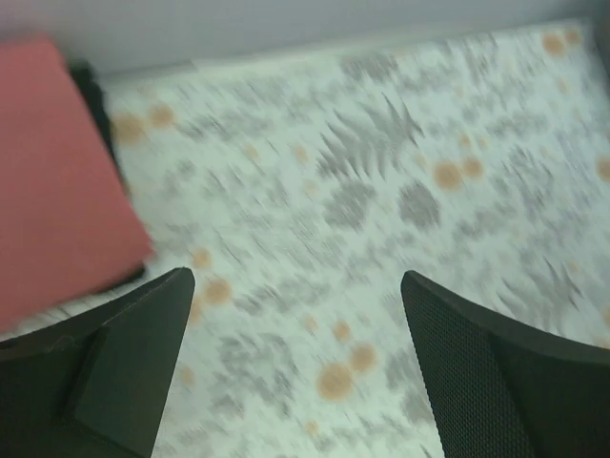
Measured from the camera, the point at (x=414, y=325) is 13.3 centimetres away.
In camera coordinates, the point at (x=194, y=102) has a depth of 42.6 centimetres.
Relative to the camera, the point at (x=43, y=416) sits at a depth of 6.5 centimetres.
